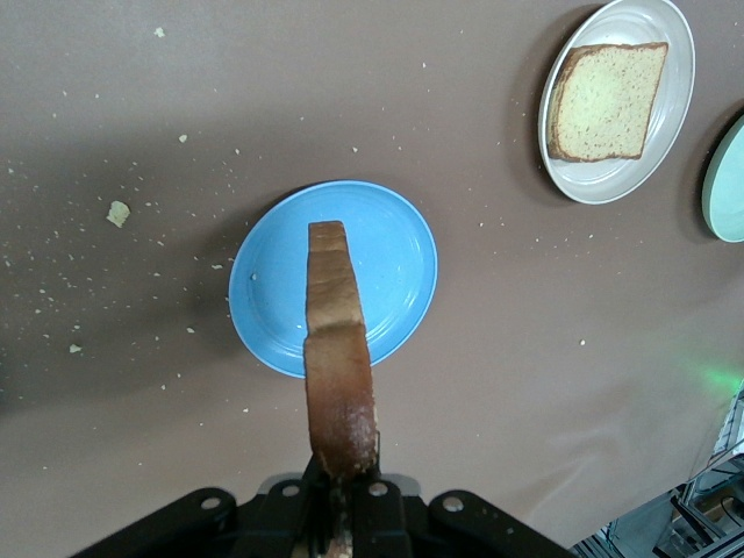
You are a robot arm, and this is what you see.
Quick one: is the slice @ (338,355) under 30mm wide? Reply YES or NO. YES
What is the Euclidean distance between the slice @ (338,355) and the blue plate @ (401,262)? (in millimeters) 328
